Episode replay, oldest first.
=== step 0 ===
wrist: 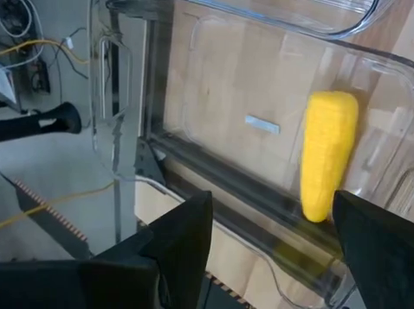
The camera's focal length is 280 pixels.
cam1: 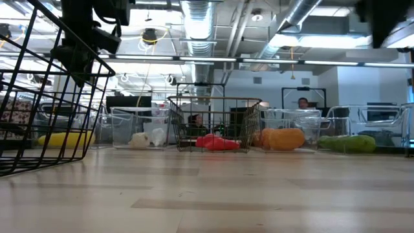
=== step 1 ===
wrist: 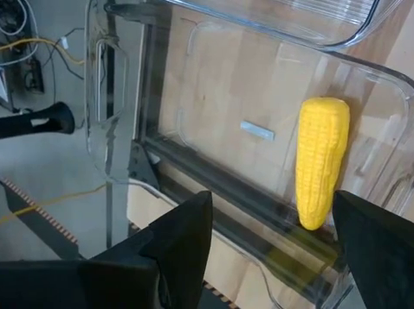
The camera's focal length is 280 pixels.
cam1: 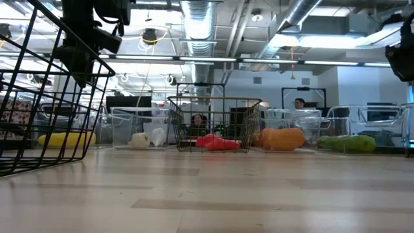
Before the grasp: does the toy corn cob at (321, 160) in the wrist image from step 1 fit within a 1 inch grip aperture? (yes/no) No
